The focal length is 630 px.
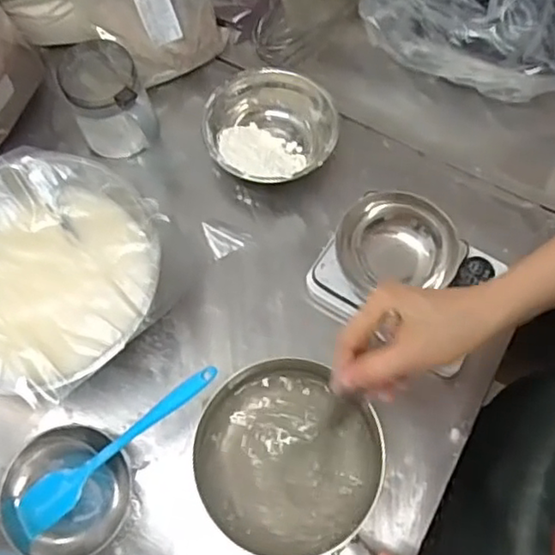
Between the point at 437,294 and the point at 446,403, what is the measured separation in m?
0.191

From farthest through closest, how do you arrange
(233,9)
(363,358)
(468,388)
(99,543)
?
(233,9)
(468,388)
(99,543)
(363,358)

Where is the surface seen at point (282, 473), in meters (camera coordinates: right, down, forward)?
(0.005, 0.173, 0.567)

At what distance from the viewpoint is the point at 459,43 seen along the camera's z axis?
2.186 feet

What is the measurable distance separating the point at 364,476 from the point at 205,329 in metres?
0.214

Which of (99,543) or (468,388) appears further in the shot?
(468,388)

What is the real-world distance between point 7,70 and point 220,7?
0.875 feet

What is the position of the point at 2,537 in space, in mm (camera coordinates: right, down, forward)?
(-233, 219, 549)

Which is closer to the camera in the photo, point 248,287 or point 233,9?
point 248,287

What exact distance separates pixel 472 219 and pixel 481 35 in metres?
0.201

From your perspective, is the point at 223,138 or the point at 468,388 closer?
the point at 468,388

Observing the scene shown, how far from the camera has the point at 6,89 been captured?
64.0 centimetres

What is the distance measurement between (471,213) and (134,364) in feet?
1.306

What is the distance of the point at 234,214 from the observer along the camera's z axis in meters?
0.690

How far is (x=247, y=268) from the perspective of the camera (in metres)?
0.673

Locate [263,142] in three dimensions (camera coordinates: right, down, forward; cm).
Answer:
(-1.6, -15.6, 71.4)

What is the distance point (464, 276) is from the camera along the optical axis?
64.2 cm

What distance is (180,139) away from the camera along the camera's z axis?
2.484 ft

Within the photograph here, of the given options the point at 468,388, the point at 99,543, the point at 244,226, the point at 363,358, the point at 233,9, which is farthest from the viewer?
the point at 233,9

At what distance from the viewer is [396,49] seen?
739mm

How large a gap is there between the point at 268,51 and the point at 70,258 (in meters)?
0.345

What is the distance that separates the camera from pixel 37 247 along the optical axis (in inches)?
23.93

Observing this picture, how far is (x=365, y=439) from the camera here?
0.569 meters
